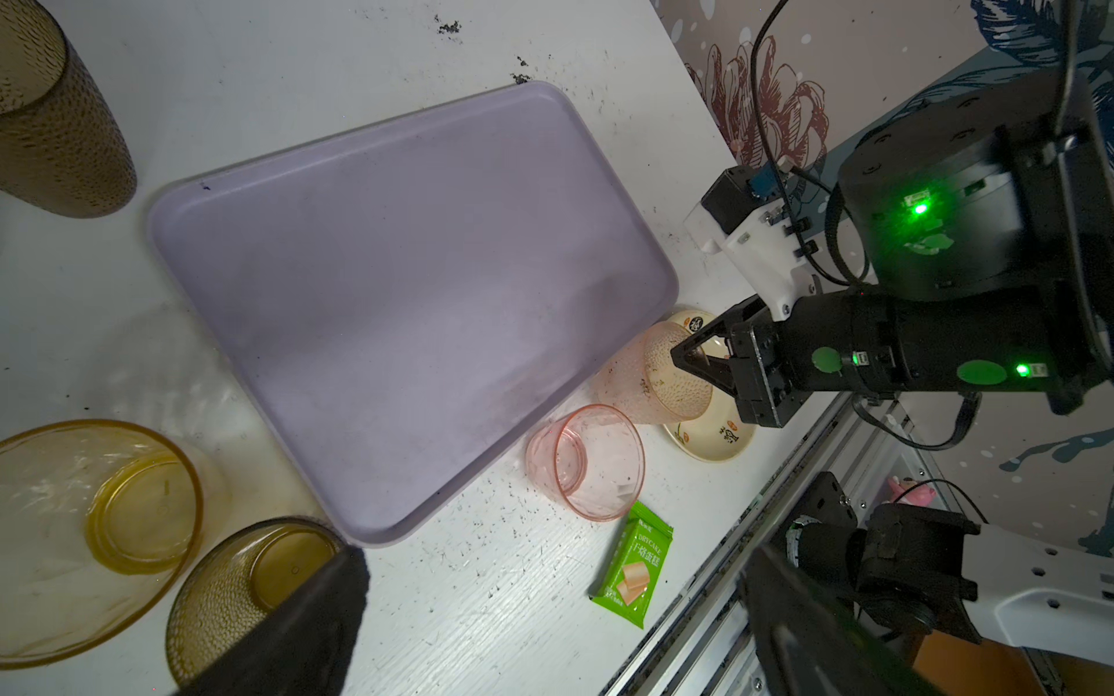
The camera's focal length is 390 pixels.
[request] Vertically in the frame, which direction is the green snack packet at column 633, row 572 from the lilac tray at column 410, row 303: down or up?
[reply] Down
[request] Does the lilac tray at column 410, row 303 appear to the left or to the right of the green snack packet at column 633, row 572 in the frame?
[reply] Left
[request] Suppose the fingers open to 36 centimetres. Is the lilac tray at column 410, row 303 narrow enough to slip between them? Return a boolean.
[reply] True
